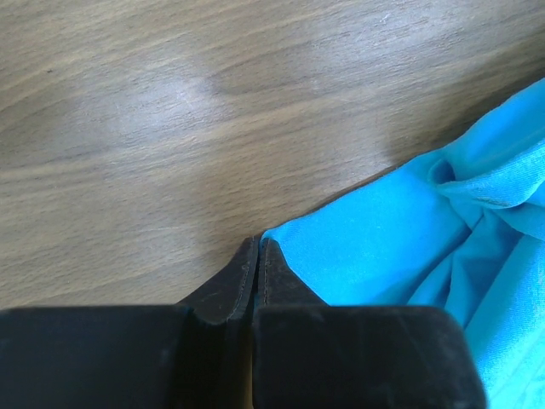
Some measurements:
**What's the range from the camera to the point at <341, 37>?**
0.125 m from the camera.

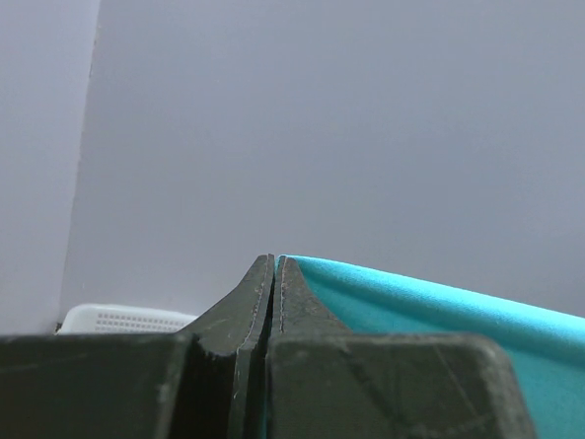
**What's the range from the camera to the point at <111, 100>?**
0.637 m from the camera.

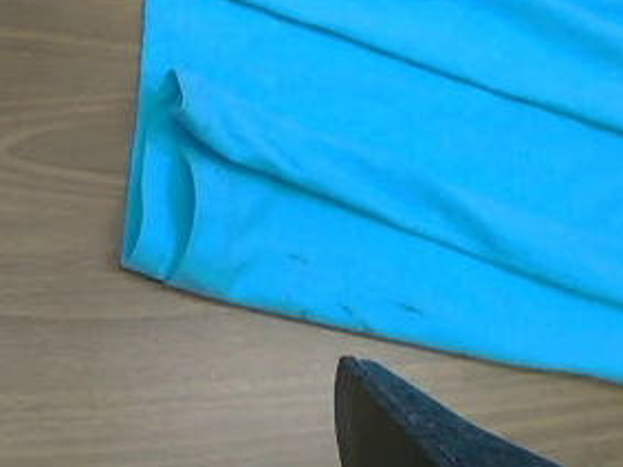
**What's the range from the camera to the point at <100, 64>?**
0.341 m from the camera.

